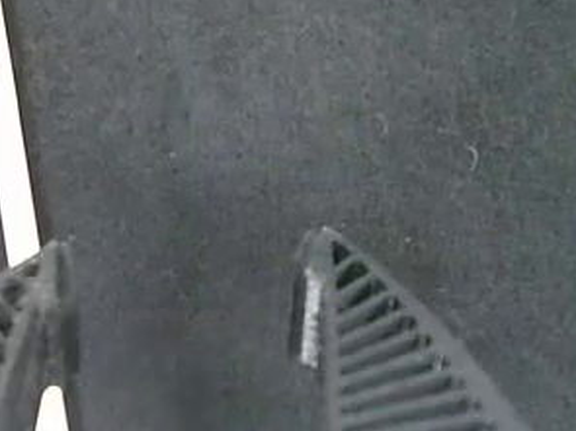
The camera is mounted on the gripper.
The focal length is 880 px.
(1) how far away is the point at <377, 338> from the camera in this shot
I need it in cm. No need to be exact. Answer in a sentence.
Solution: The estimated depth of the point at <377, 338> from the camera is 12cm.
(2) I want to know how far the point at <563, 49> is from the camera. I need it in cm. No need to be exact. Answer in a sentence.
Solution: The distance between the lens and the point at <563, 49> is 18cm.
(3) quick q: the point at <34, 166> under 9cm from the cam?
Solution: no
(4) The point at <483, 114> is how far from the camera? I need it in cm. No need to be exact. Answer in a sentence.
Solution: The distance from the camera to the point at <483, 114> is 18cm.
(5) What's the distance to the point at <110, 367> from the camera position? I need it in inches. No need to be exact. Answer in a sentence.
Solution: Seen from the camera, the point at <110, 367> lies at a depth of 6in.
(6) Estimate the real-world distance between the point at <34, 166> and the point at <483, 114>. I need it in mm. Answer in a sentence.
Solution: The point at <34, 166> and the point at <483, 114> are 87mm apart.
